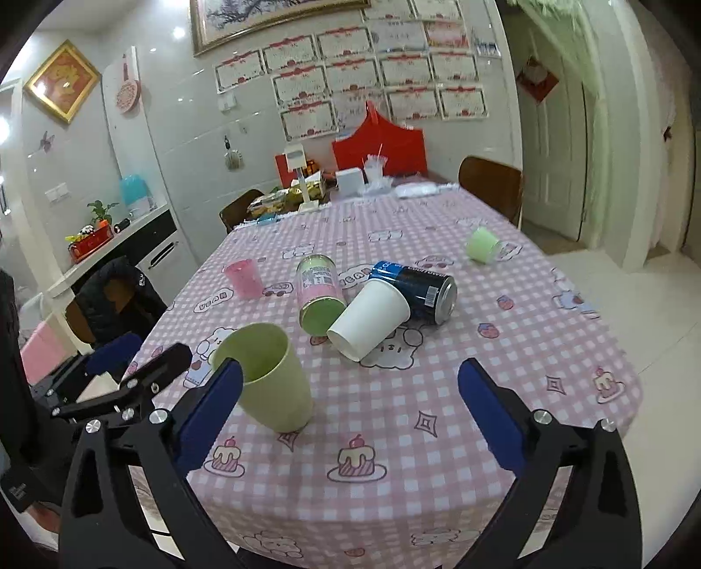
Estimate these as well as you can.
Is pixel (334, 123) further back in the scene than pixel (409, 327)? yes
I want the depth gap: how far behind pixel (498, 272) is pixel (233, 105)? 68.6 cm
Can you tell how far pixel (376, 134) is from the camera? 104.0 cm
How far back from the lens is pixel (534, 215)? 202.5 cm
what is distance of pixel (495, 240) to the camera 40.9 cm
Please give distance of pixel (495, 240) from pixel (498, 272). 5.4 cm
Distance of pixel (376, 134) relative to pixel (233, 105)? 78.6 cm
